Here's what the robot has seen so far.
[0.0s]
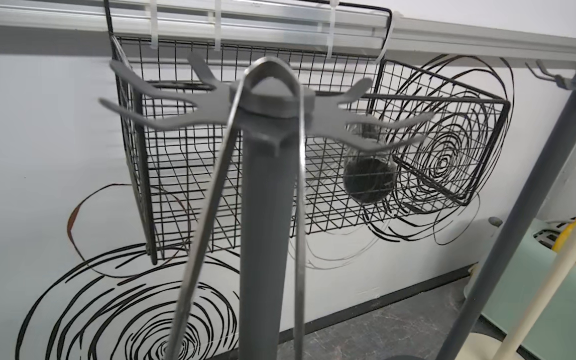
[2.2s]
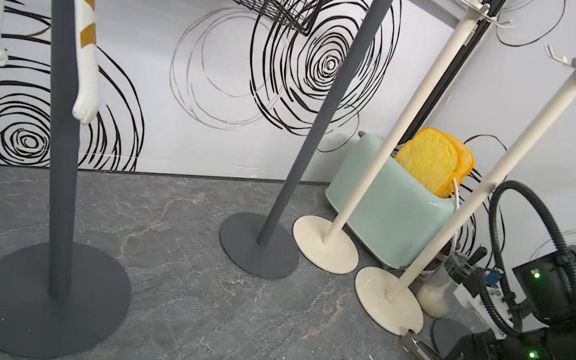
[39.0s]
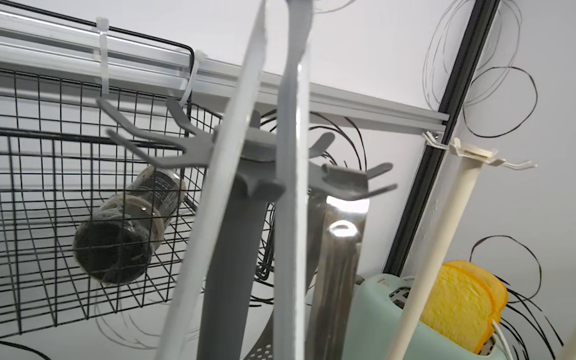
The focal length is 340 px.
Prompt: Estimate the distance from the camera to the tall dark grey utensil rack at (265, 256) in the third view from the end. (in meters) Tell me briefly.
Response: About 0.130 m.

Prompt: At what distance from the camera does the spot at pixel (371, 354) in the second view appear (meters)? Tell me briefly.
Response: It's about 0.473 m away.

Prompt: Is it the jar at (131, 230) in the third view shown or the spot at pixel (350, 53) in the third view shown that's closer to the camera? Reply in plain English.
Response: Should be the jar at (131, 230) in the third view shown.

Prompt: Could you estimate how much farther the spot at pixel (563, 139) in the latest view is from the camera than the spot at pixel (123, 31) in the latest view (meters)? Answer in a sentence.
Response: The spot at pixel (563, 139) in the latest view is 0.262 m farther back.

